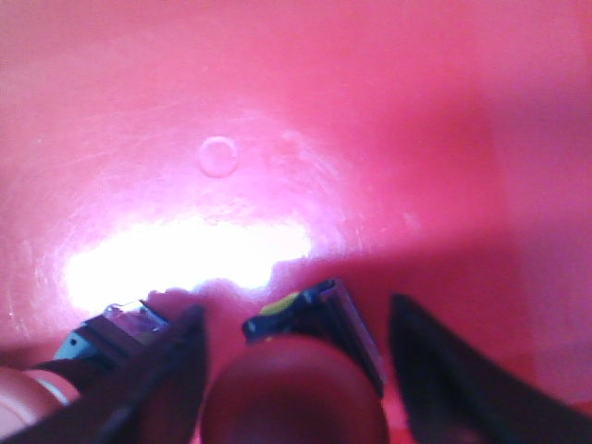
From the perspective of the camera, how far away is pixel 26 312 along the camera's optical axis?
0.182 meters

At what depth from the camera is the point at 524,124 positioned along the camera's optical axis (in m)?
0.152

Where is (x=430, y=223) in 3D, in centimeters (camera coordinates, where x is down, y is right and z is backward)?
(0.4, 4.8, -15.7)

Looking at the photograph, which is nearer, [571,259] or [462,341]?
[462,341]

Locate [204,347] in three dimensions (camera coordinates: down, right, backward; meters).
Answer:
(0.032, -0.021, -0.109)

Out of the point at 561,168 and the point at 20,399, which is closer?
the point at 20,399

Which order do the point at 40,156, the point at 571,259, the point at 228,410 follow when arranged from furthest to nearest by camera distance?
1. the point at 40,156
2. the point at 571,259
3. the point at 228,410

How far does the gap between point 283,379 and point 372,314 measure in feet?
0.279

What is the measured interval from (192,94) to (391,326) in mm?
112

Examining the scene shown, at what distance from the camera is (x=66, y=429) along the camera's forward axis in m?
0.065

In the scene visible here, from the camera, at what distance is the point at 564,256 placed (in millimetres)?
151

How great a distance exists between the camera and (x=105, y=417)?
6.8 cm

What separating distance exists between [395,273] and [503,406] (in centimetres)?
9.3

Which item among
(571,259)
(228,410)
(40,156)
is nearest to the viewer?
(228,410)

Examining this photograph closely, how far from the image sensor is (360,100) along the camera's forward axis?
0.160 metres

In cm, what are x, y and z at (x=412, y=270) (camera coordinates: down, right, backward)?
(2.1, 4.2, -15.9)

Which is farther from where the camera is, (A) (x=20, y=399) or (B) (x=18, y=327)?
(B) (x=18, y=327)

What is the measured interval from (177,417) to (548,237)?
128mm

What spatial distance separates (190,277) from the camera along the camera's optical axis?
172 millimetres

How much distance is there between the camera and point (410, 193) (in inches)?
6.23

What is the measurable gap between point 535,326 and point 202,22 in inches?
6.21

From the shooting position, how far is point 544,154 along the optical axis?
15.1 cm

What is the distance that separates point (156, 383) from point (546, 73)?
0.148 metres
